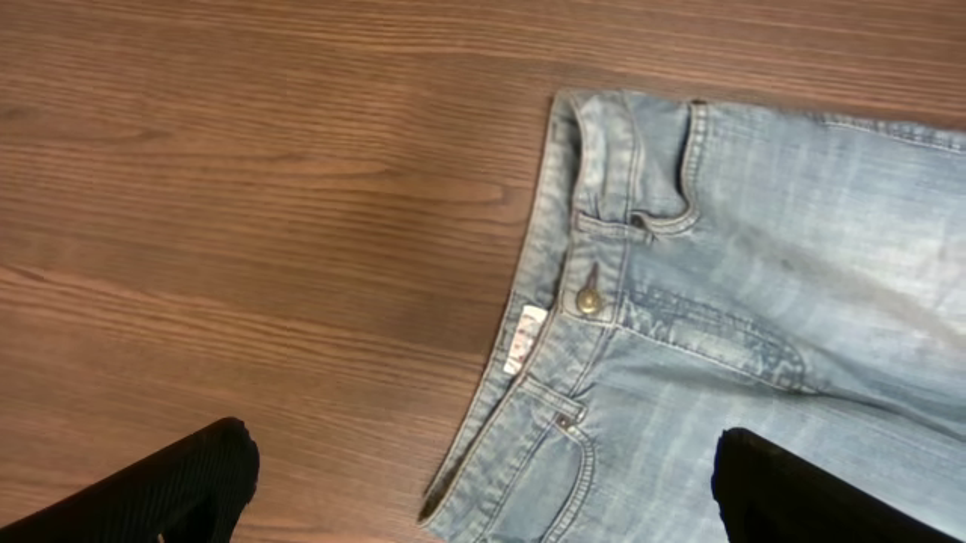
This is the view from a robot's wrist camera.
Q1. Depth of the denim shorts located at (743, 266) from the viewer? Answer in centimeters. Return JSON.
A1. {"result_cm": 33.7}

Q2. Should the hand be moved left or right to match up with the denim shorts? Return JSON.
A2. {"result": "right"}

